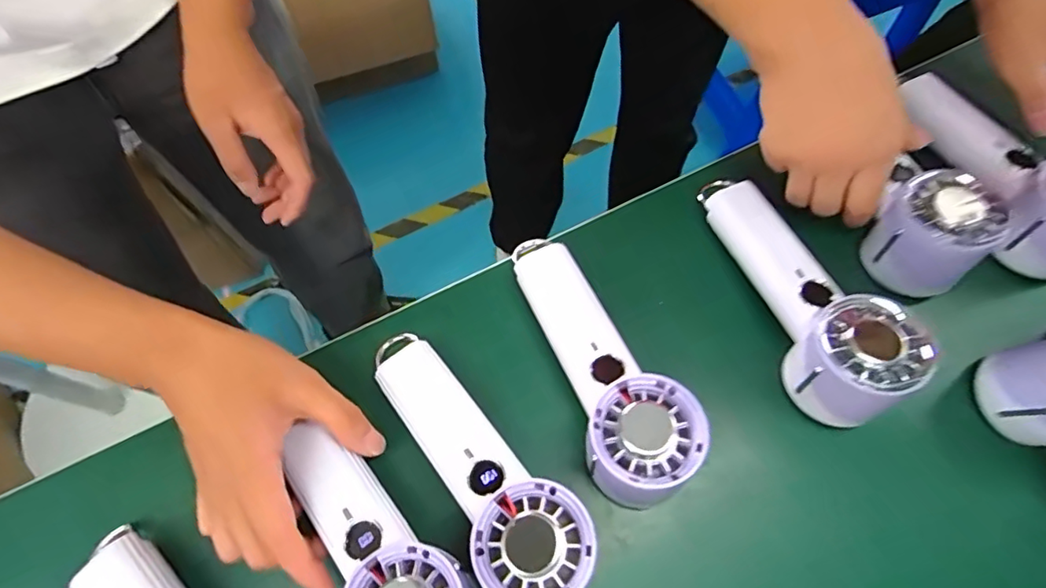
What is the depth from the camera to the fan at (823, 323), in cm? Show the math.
Edge pixels: (696, 196), (925, 384)
Physical span across the view: about 20.8 cm
Apparent span = sqrt((925 - 696)^2 + (384 - 196)^2) = 296 px
Focal length: about 560 px
Depth = focal length * physical span / apparent span = 560 * 20.8 / 296 = 39.4 cm
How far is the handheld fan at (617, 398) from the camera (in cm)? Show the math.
Edge pixels: (550, 240), (652, 507)
Physical span across the view: about 18.5 cm
Apparent span = sqrt((652 - 550)^2 + (507 - 240)^2) = 286 px
Depth = focal length * physical span / apparent span = 560 * 18.5 / 286 = 36.2 cm
